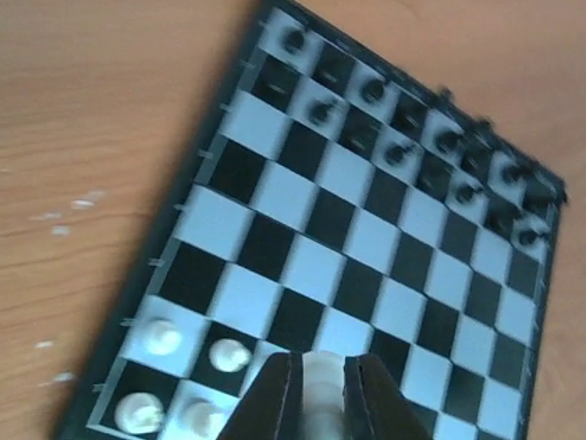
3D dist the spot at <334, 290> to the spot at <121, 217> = 12.5 cm.
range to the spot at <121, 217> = 29.3 cm.
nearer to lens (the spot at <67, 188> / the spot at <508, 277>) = The spot at <67, 188>.
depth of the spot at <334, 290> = 32.0 cm.
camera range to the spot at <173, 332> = 27.3 cm.
